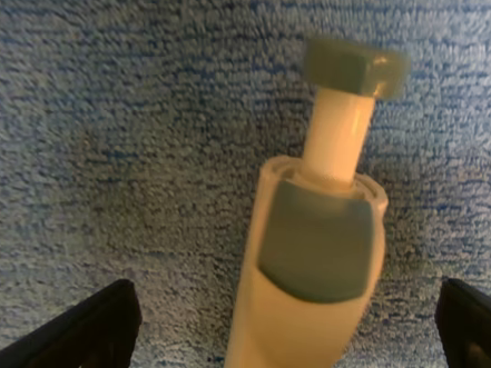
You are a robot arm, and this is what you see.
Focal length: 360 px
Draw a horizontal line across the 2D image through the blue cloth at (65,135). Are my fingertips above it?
No.

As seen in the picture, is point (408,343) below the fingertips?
Yes.

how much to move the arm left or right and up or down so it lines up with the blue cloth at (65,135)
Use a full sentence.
The lateral and vertical move bringing the gripper in line with the blue cloth at (65,135) is 6.5 cm to the left and 3.7 cm up.

